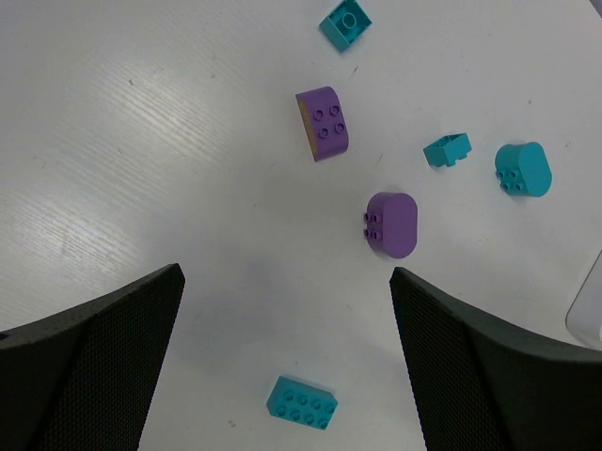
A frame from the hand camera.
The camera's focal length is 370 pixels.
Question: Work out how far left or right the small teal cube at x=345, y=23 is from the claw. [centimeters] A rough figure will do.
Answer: Best guess: 4 centimeters right.

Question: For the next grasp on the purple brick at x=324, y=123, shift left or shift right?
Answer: Confirmed: right.

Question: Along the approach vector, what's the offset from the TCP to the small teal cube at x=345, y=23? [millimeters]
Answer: Still 265 millimeters.

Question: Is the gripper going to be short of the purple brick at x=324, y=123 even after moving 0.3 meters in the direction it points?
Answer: no

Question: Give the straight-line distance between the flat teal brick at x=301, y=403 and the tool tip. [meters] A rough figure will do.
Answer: 0.25 meters from the fingertips.

